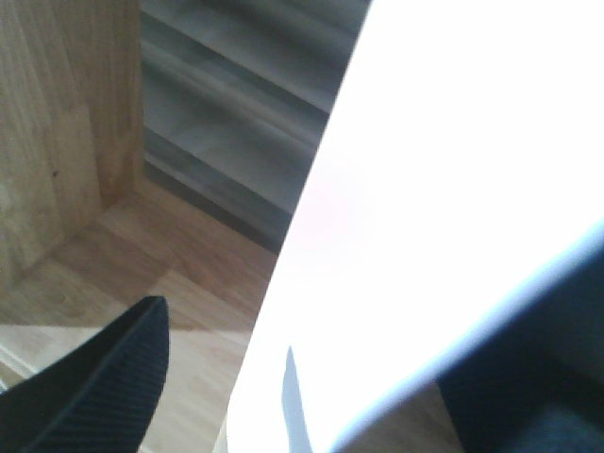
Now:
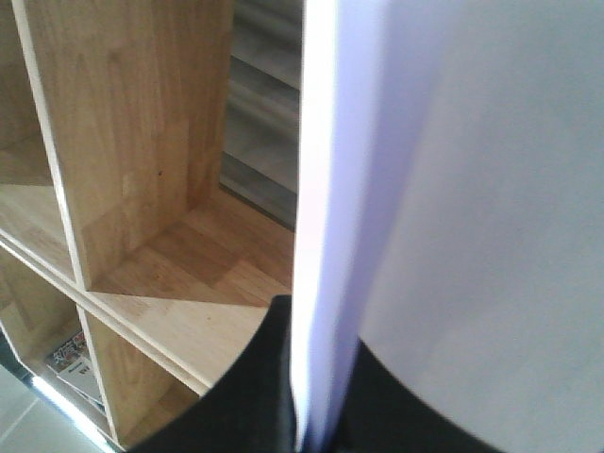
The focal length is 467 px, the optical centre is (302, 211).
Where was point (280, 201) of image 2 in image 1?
[221, 187]
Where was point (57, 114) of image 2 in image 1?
out of view
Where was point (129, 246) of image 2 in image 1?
[25, 263]
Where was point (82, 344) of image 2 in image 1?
hidden
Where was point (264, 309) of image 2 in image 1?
[197, 333]
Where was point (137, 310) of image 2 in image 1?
[35, 346]
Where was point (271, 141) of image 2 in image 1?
[207, 119]
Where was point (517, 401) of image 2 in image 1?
out of view
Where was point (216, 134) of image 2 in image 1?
[132, 117]
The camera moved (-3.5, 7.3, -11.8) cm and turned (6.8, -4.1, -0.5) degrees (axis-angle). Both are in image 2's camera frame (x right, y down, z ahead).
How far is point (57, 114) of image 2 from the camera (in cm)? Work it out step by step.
Match in image 1: out of view, so can't triangulate
Estimated depth ≈ 46.6 cm
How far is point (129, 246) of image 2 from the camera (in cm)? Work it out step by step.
Match in image 1: (25, 263)
Lens distortion: small
Without the rotation = (25, 263) rotated by (-6.8, 4.1, 0.5) degrees = (63, 315)
Disparity in y = 315 − 246 = 69 px
Pixels from centre = 315 − 211 = 104 px
Depth = (focal length × move down − pixels from centre × move ahead) ÷ disparity = (467 × 7.3 − 104 × (-11.8)) ÷ 69 = (3409.1 − (-1227.2)) ÷ 69 = 4636.3 ÷ 69 = 67.2 cm
